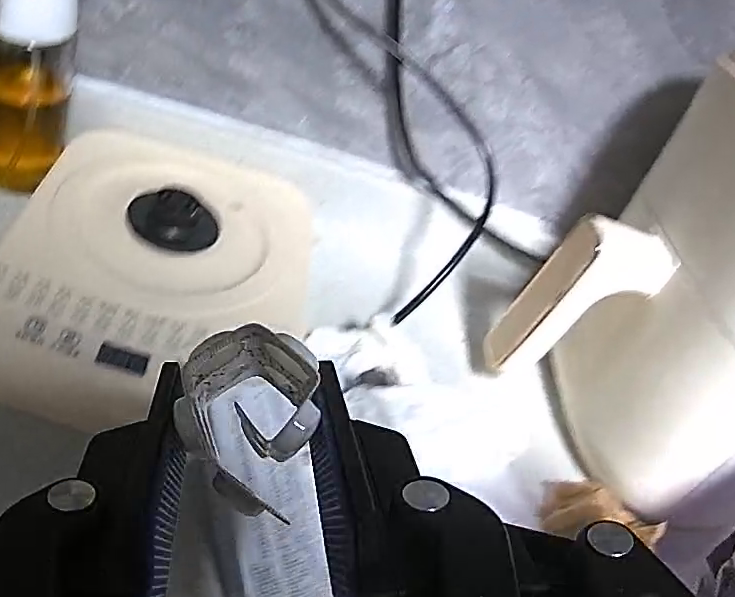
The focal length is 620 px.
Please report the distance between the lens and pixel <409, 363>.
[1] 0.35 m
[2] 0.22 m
1
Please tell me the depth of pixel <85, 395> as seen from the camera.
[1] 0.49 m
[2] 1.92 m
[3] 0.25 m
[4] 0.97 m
3
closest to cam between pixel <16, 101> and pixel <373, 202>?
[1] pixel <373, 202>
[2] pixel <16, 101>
2
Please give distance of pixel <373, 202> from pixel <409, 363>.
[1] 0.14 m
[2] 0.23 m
1
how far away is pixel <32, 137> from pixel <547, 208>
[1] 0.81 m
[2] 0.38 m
2
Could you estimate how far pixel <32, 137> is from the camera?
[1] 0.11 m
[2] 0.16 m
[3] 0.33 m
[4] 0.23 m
3
